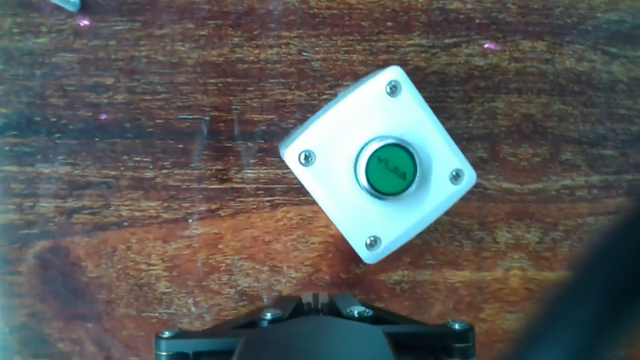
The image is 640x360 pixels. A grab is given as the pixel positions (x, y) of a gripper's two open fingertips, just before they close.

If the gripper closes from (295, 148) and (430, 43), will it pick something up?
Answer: No

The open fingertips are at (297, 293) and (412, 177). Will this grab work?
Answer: No

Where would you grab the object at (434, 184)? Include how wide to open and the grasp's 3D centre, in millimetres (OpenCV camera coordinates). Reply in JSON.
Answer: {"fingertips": [[305, 219], [442, 109]], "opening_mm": 90, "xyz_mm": [26, -6, 230]}

